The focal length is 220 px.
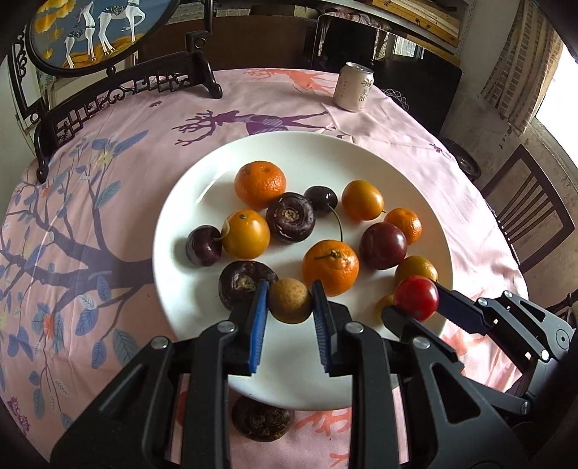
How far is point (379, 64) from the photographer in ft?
5.781

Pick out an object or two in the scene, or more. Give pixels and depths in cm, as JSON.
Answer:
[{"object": "dark purple plum", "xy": [383, 245], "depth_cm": 15.9}, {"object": "big round white plate", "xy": [202, 180], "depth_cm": 18.6}, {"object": "small round tan fruit", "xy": [289, 301], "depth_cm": 11.0}]

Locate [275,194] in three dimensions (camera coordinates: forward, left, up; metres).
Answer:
(0.182, 0.011, 0.028)

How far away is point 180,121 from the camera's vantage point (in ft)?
0.921

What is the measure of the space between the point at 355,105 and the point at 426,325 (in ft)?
1.244

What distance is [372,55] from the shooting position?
1757 millimetres

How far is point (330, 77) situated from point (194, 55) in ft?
1.165

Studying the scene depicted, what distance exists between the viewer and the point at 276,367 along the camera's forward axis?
12.6cm

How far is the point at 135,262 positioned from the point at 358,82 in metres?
0.420

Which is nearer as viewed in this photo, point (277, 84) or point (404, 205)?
point (404, 205)

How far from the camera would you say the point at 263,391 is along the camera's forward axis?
0.327 ft

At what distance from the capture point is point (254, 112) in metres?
0.316

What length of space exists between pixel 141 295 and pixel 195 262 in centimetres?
6.0

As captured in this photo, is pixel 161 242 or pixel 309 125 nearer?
pixel 161 242

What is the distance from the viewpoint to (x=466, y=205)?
258mm

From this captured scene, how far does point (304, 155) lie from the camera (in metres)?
0.235

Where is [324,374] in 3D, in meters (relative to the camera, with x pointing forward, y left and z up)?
(0.126, -0.024, -0.098)

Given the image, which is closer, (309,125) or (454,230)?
(454,230)
